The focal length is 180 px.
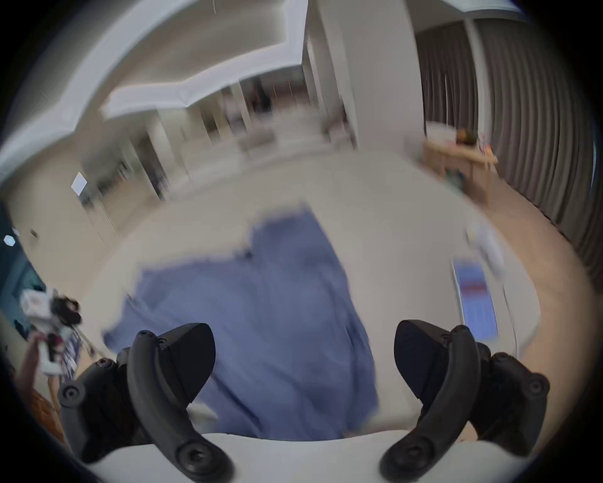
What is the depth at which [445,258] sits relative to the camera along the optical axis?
28.5 cm

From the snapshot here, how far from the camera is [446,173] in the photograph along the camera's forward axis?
1.30 meters

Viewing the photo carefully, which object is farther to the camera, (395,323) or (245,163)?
(245,163)

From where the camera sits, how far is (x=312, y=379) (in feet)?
0.68

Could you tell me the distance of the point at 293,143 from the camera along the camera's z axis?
2.21m

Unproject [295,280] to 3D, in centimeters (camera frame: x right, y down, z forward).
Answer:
(-1.2, 7.7, 34.6)

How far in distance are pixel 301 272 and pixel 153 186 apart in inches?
231.03

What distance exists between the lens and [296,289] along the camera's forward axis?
12.99 inches

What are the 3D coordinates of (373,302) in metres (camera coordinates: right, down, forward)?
(0.122, 0.101, 0.274)

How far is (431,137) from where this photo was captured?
114.3 centimetres

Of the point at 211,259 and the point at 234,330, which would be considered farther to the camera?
the point at 211,259

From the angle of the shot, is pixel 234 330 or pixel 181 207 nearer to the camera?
pixel 234 330

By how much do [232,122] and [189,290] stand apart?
415.9 cm

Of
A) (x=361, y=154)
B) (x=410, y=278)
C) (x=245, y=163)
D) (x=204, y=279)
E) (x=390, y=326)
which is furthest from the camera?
(x=245, y=163)

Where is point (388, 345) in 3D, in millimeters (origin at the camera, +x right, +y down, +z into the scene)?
(129, 152, 214)

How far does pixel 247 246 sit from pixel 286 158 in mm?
1671

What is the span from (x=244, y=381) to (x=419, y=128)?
2.36 metres

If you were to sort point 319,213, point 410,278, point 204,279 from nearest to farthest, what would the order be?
point 410,278 → point 204,279 → point 319,213

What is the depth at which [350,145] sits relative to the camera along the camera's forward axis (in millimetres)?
1708

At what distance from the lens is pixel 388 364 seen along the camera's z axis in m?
0.19

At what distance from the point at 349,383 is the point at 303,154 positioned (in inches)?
78.40

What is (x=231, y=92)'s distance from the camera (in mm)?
4046

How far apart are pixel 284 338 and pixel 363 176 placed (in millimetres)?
637
